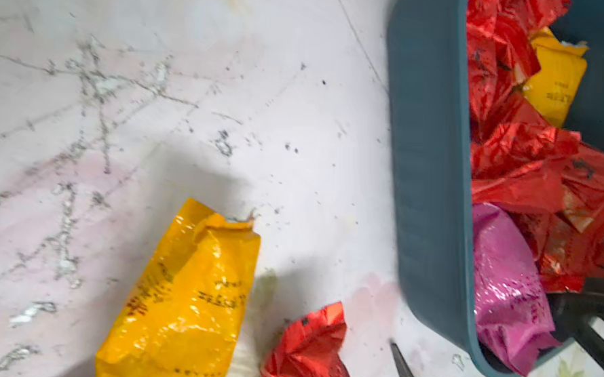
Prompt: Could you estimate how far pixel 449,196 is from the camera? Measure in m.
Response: 0.251m.

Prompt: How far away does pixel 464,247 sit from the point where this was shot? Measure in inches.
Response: 9.8in.

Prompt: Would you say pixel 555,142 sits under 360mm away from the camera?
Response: Yes.

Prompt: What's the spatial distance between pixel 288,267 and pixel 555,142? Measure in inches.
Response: 6.9in.

